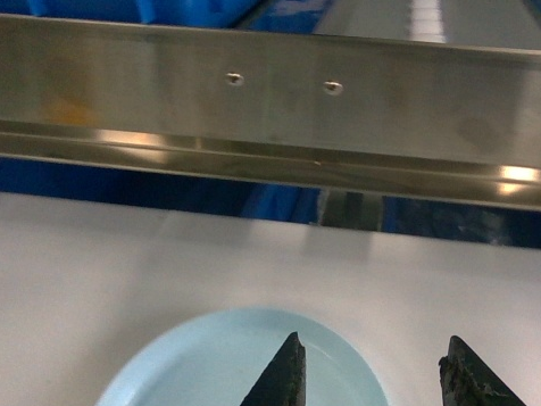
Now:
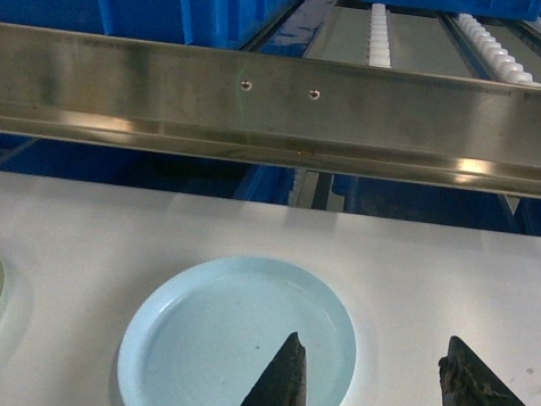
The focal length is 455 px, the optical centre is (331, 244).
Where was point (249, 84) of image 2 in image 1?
[240, 77]
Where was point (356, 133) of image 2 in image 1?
[395, 140]
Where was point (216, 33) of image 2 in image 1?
[186, 4]
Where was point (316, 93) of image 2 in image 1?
[334, 85]
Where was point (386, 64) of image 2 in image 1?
[436, 32]
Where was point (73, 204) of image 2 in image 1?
[45, 230]
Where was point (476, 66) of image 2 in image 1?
out of view
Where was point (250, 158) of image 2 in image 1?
[251, 175]
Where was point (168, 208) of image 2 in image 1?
[159, 233]
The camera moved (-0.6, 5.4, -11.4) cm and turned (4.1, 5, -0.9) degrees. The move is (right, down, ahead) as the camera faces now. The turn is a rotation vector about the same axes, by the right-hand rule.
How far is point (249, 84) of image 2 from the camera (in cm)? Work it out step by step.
In image 1: (240, 77)
Lens distortion: small
With the camera's turn undone = (240, 77) rotated by (-4.1, -5, 0.9) degrees = (203, 108)
Parallax in x = 203 - 249 = -46 px
Pixels from centre = 203 - 331 = -128 px
Depth = (focal length × move right - pixels from centre × move ahead) / parallax = (455 × (-0.6) - (-128) × (-11.4)) / (-46) = (-273 - 1459.2) / (-46) = -1732.2 / (-46) = 37.7 cm
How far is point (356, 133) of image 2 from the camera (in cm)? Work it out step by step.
In image 1: (395, 140)
Lens distortion: small
With the camera's turn undone = (395, 140) rotated by (-4.1, -5, 0.9) degrees = (356, 175)
Parallax in y = 175 - 133 = 42 px
Pixels from centre = 175 - 244 = -69 px
Depth = (focal length × move down - pixels from centre × move ahead) / parallax = (455 × 5.4 - (-69) × (-11.4)) / 42 = (2457 - 786.6) / 42 = 1670.4 / 42 = 39.8 cm
